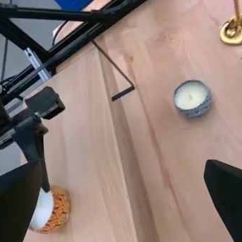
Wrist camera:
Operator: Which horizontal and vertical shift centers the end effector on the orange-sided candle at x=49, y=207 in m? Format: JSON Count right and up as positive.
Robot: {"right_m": -0.074, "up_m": -0.135}
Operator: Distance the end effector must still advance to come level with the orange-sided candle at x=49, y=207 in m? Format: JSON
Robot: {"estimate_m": 0.139}
